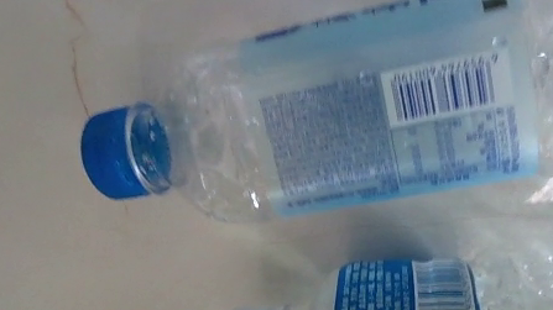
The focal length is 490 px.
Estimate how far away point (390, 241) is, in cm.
19.7
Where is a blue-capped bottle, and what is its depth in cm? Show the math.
Location: (471, 84)
Edges: (333, 16), (361, 203)
Apparent size = √((361 - 333)² + (203 - 16)²) = 189 px
True size ≈ 5.2 cm
Depth = focal length · true size / apparent size = 490 · 5.2 / 189 = 13.5 cm
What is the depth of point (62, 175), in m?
0.205
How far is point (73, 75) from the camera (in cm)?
19.4
